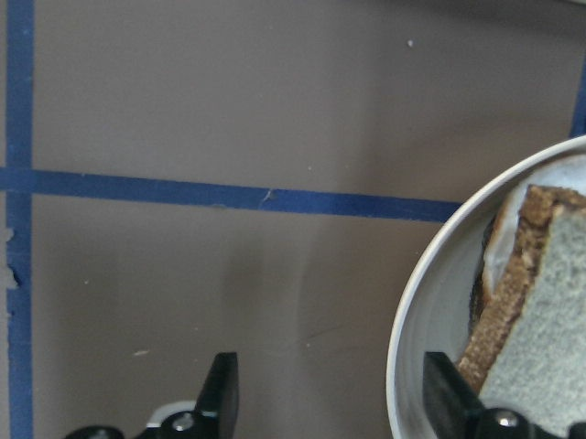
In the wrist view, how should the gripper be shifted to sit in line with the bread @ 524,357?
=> 76 millimeters to the right and 5 millimeters up.
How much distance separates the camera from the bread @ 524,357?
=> Around 163 millimeters.
